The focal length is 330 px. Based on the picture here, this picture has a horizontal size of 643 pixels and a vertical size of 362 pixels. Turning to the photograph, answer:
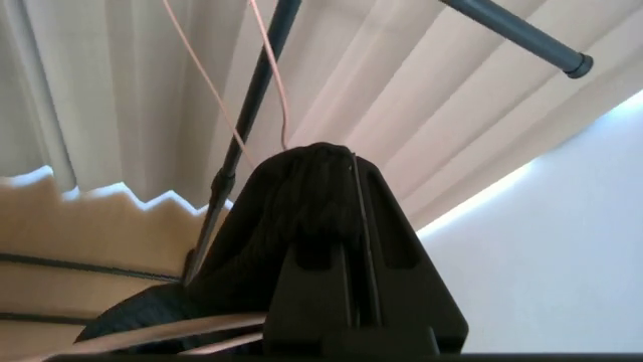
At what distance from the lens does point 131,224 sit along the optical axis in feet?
3.946

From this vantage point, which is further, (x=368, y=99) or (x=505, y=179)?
(x=505, y=179)

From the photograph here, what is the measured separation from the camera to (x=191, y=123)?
3.181ft

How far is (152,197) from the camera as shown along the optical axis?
1.290 m

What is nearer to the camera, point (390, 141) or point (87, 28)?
point (87, 28)

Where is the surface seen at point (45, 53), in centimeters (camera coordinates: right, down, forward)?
(-65.7, -30.5, 75.1)

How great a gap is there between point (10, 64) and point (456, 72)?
1.100m

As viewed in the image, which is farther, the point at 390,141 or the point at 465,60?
the point at 390,141

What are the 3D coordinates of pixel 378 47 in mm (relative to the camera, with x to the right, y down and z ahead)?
(136, -314, 752)

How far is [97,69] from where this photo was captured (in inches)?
31.41

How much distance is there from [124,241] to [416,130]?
43.06 inches

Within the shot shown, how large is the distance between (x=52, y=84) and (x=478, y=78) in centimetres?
111.5

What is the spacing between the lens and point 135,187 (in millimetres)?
1234

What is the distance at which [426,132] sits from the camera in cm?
100.5

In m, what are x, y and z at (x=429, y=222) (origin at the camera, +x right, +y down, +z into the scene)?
(0.500, 0.190, 1.469)

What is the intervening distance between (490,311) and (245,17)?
1182mm

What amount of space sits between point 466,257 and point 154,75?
1229mm

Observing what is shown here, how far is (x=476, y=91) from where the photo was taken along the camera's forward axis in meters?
0.864

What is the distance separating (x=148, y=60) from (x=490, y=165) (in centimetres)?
112.0

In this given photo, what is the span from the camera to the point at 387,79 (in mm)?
834

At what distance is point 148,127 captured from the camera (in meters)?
0.979
